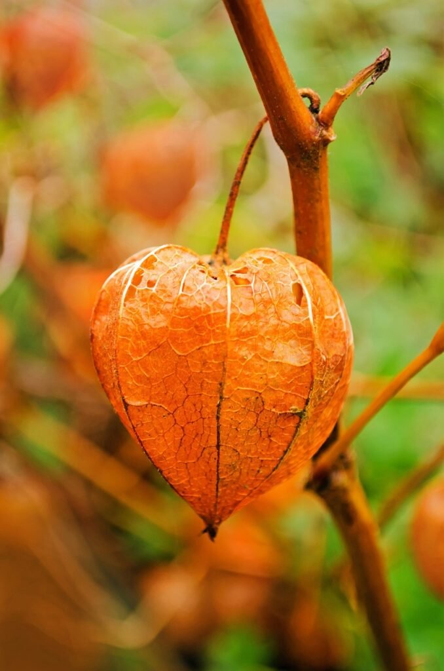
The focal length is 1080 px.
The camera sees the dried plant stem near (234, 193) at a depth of 199 millimeters.
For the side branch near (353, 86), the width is 3 millimeters.
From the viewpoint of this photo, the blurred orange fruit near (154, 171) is 483 millimeters away.
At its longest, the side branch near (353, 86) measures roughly 17 millimeters.
